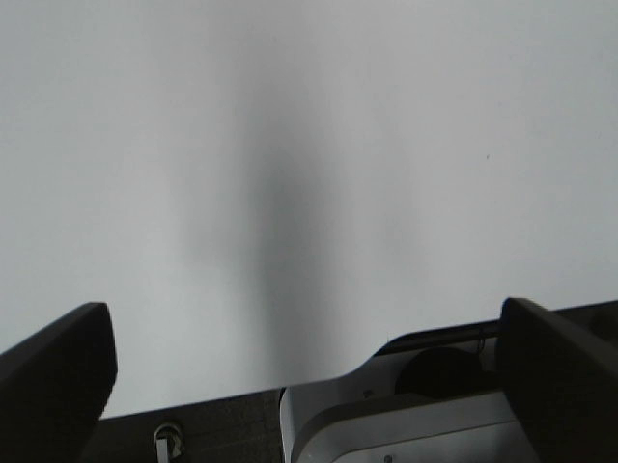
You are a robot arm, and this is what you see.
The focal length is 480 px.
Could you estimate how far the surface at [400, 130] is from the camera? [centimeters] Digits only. 34.7
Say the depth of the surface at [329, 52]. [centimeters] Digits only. 34.2
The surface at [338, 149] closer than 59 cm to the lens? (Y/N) Y.
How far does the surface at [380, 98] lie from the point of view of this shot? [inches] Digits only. 13.6
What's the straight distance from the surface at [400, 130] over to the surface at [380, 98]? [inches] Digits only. 1.1
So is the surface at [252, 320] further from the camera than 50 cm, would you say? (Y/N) N.
